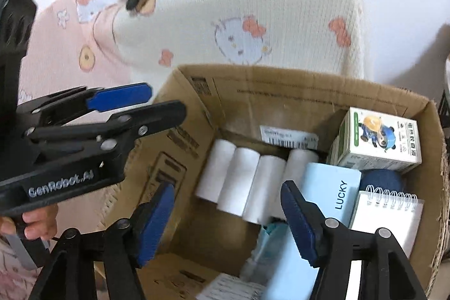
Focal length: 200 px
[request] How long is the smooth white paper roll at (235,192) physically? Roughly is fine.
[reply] 4 inches.
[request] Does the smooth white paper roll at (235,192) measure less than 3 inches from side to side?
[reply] Yes.
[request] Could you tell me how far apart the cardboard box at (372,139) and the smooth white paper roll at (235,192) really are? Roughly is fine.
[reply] 8 inches.
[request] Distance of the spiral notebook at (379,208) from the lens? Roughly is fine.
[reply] 5 inches.
